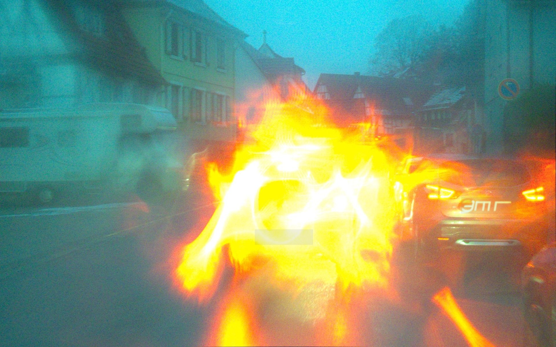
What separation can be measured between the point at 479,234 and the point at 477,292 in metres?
0.75

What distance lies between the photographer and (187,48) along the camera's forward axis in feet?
147

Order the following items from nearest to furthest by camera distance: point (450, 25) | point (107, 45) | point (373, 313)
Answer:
1. point (373, 313)
2. point (450, 25)
3. point (107, 45)

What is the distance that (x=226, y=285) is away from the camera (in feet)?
38.2

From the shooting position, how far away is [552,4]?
32.0 metres

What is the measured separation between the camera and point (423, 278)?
1294cm

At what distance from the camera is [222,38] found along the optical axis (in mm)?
49176

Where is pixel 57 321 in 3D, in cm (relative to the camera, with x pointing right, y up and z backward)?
(-195, -135, -884)

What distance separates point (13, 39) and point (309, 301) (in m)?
27.0

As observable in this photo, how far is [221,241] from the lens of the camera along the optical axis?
38.8 ft

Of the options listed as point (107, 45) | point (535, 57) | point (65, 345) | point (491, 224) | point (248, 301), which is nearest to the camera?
point (65, 345)

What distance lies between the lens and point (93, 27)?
37.6 metres

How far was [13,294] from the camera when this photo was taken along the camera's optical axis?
35.4 ft

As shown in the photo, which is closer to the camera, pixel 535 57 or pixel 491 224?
pixel 491 224

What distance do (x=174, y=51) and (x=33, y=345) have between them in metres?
36.0

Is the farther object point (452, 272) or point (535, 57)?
point (535, 57)

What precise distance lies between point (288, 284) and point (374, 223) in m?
2.06

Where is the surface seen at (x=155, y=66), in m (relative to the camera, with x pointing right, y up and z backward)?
(-5.07, 4.33, -41.52)

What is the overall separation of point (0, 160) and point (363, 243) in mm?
20427

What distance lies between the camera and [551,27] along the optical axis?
1260 inches

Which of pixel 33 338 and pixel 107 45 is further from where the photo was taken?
pixel 107 45

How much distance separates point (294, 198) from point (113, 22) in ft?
94.3

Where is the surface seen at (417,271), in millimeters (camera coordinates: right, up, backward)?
(1887, -1347, -13232)
